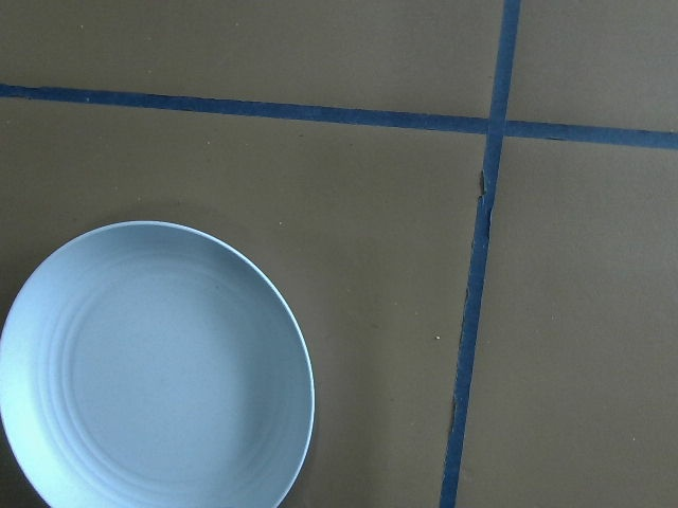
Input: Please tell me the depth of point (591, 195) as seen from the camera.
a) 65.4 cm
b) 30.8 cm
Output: b
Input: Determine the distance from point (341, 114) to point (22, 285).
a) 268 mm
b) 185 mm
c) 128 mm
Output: a
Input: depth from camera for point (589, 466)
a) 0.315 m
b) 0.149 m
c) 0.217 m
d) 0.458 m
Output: a
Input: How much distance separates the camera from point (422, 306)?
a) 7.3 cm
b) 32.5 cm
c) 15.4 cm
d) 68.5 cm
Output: b
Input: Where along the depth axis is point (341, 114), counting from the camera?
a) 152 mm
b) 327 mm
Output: b
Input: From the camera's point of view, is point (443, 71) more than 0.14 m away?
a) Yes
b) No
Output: a
